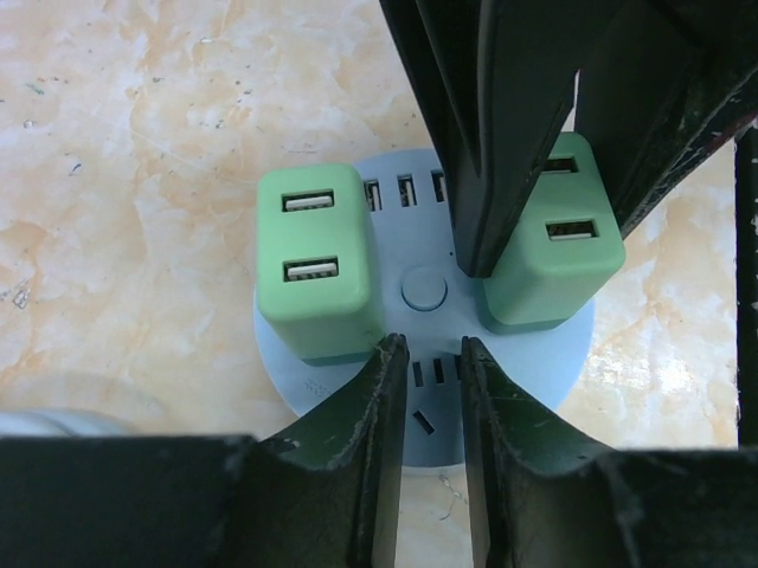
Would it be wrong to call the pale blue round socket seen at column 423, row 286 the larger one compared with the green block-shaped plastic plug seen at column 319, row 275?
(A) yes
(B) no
(A) yes
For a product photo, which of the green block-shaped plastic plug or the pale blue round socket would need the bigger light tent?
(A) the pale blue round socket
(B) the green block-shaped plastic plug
(B) the green block-shaped plastic plug
